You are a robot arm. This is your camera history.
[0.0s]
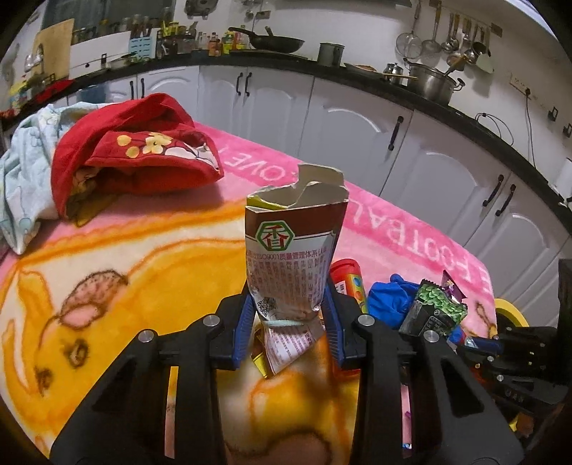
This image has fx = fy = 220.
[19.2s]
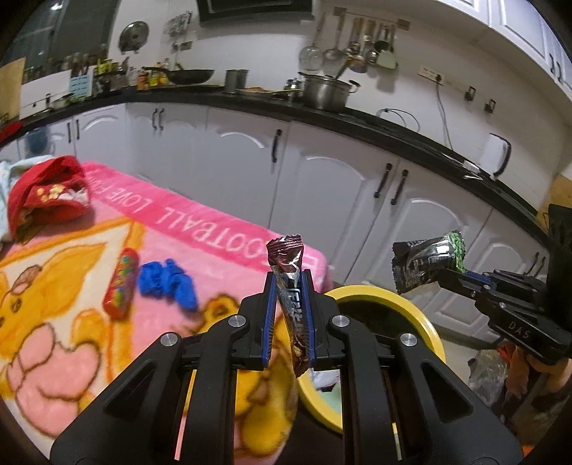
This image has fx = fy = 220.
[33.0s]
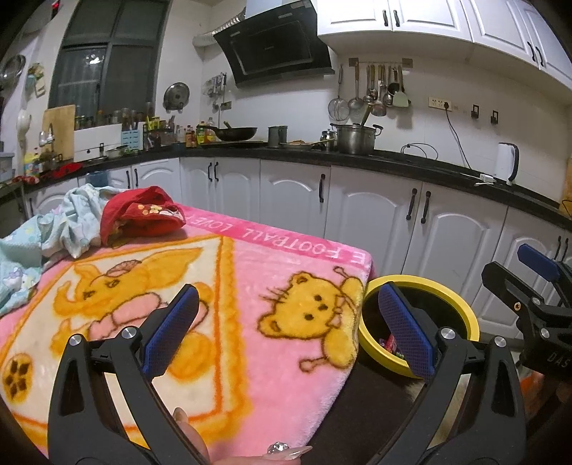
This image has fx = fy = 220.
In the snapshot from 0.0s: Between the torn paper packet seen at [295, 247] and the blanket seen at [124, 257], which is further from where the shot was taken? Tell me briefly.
The blanket is further away.

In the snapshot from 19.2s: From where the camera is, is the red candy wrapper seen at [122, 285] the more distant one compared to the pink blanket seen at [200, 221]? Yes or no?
No.

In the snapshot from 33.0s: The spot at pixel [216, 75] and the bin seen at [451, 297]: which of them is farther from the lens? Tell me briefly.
The spot at pixel [216, 75] is deeper.

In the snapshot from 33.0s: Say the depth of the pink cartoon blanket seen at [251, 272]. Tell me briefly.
Close to 37.2 cm.

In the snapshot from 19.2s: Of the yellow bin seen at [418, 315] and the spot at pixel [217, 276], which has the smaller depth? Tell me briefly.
The spot at pixel [217, 276] is closer.

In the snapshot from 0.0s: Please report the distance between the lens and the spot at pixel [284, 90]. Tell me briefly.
That's 81.0 cm.

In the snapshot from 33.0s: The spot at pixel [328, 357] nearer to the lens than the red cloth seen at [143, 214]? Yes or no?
Yes.

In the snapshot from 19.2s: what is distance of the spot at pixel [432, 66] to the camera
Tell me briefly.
Looks like 71.8 cm.

